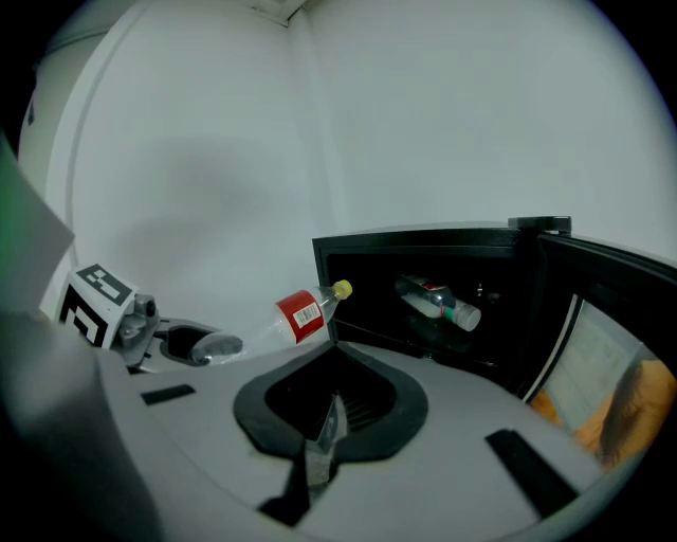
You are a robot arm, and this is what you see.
> ok so the point at (209, 227) and the point at (446, 253), which one is further away from the camera in this shot
The point at (209, 227)
> ok so the point at (459, 219) and the point at (288, 174), which one is further away from the camera in this shot
The point at (288, 174)
> ok so the point at (392, 141) and the point at (267, 230), which one is further away from the camera in this shot
The point at (267, 230)
